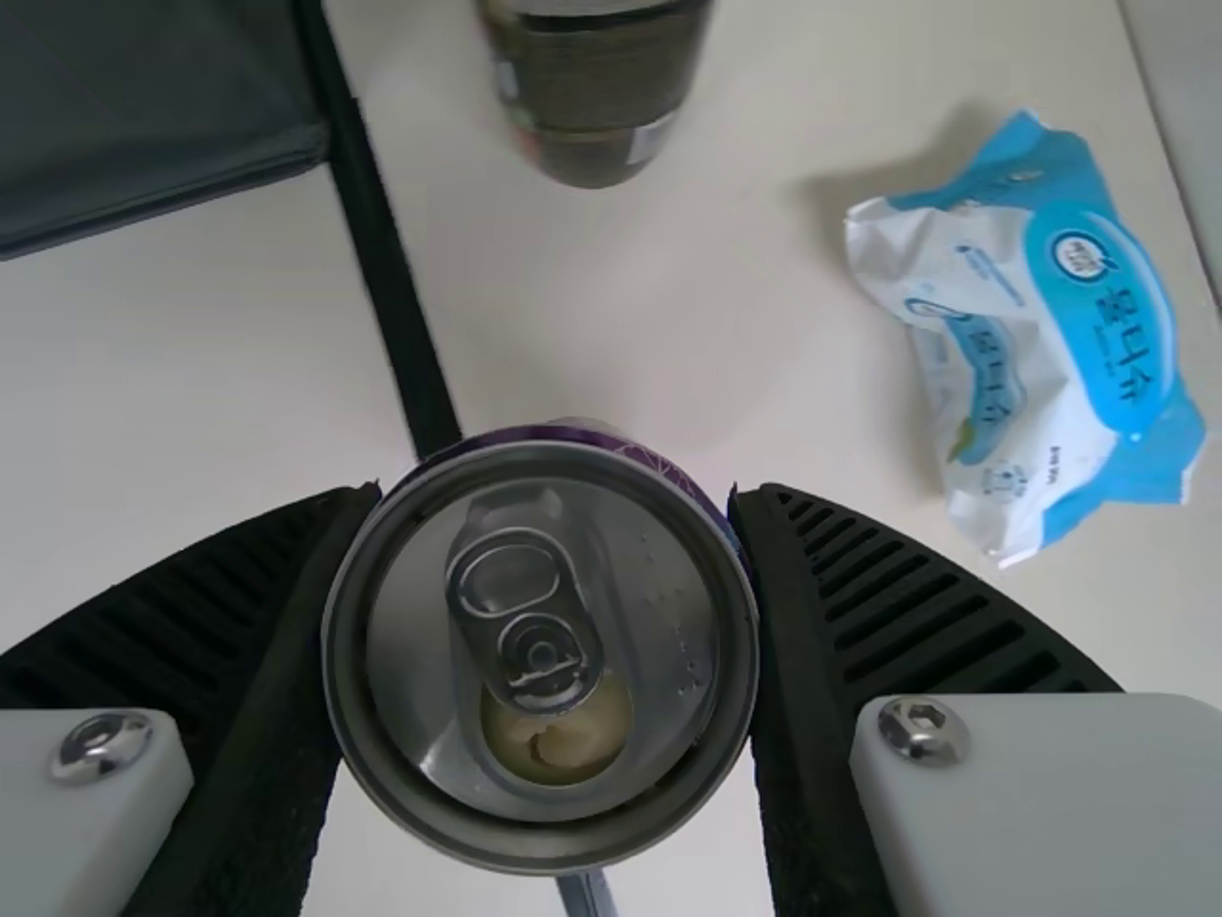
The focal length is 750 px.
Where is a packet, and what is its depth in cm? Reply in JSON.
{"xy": [1033, 304], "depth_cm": 22.5}
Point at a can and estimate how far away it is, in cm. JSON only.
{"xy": [541, 640], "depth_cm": 9.2}
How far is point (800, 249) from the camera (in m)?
0.294
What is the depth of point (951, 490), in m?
0.263
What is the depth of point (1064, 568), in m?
0.293
